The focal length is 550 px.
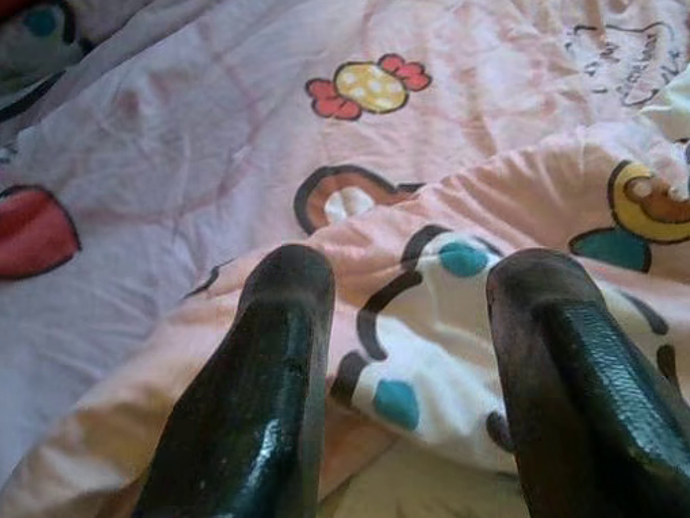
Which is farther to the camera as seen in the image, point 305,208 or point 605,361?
point 305,208

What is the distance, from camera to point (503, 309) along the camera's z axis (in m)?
0.092

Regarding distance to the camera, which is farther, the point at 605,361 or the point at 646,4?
the point at 646,4

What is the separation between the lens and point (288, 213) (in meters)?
0.407

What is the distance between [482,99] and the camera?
48.9cm

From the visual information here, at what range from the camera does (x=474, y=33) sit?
54.8cm

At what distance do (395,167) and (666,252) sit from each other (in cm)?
20.4

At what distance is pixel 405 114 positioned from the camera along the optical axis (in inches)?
18.61

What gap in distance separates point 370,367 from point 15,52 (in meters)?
0.442

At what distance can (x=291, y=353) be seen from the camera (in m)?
0.069

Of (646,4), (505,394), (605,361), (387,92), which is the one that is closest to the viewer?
(605,361)

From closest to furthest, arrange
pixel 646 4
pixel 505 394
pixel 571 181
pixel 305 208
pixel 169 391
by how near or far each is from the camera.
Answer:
1. pixel 505 394
2. pixel 169 391
3. pixel 571 181
4. pixel 305 208
5. pixel 646 4

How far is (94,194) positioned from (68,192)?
0.051 ft

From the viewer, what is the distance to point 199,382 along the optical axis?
0.068 metres

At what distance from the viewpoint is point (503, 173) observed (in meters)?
0.365

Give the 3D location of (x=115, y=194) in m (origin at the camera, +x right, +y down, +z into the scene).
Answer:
(-0.159, -0.045, 0.384)

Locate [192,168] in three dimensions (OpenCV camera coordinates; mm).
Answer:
(-113, -68, 408)

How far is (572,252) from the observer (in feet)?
1.138

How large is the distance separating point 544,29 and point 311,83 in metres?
0.274

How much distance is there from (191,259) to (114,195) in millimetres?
71

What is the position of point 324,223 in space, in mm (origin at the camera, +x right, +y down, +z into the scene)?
(-16, -26, 403)

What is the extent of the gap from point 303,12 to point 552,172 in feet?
0.956

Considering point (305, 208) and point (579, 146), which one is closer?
point (579, 146)
